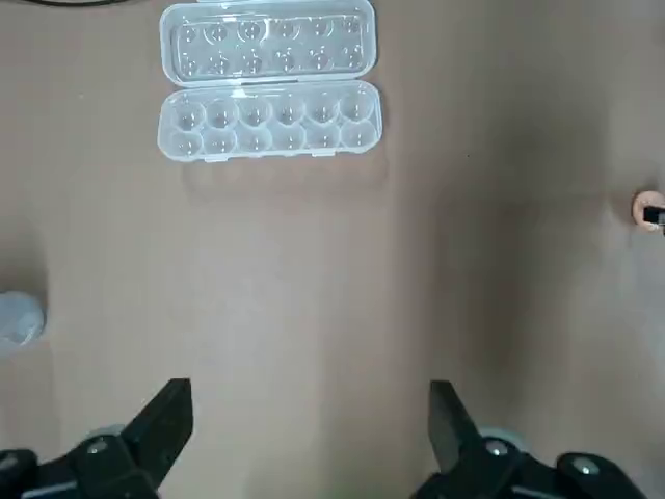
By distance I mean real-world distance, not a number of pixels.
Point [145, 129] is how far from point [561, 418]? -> 79 cm
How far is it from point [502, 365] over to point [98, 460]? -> 64 cm
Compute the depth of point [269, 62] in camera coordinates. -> 58 cm
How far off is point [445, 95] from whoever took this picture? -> 59 cm
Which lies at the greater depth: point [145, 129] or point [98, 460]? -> point [145, 129]
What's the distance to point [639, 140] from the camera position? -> 59 cm
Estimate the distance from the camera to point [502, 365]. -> 63 cm
